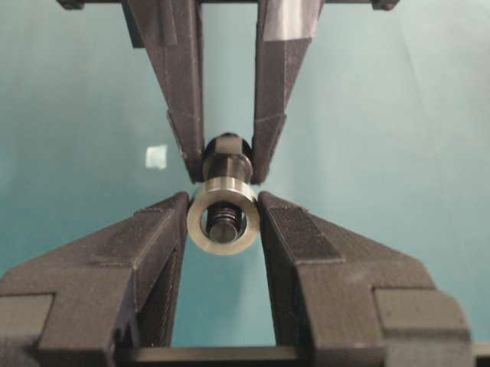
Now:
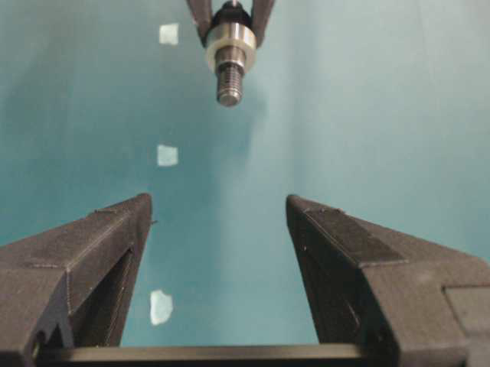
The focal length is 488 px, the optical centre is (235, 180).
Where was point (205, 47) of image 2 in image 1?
[195, 185]
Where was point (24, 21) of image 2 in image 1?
out of view
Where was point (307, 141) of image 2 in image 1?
hidden
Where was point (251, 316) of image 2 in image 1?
out of view
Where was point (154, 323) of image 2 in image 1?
out of view
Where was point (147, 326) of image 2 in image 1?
out of view
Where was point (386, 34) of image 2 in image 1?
[401, 152]
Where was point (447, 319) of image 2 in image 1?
on the gripper
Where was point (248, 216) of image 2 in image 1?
out of view
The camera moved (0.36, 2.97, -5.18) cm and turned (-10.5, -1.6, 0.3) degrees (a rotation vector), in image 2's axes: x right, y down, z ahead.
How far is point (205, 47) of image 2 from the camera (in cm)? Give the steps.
Same point in image 1: (195, 185)
Lens distortion: small
With the camera's turn undone = (195, 185) rotated by (10.5, 1.6, -0.3) degrees = (208, 95)
Parallax in y = 95 - 47 = 48 px
Pixels from centre = 95 - 180 = -85 px
Depth = (focal length * move down - pixels from centre * move ahead) / parallax = (488 * 2.97 - (-85) * (-5.18)) / 48 = (1449.36 - 440.3) / 48 = 1009.06 / 48 = 21.0 cm
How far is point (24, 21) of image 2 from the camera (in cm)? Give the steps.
Same point in image 1: out of view, so can't triangulate
Estimated depth ≈ 30.1 cm
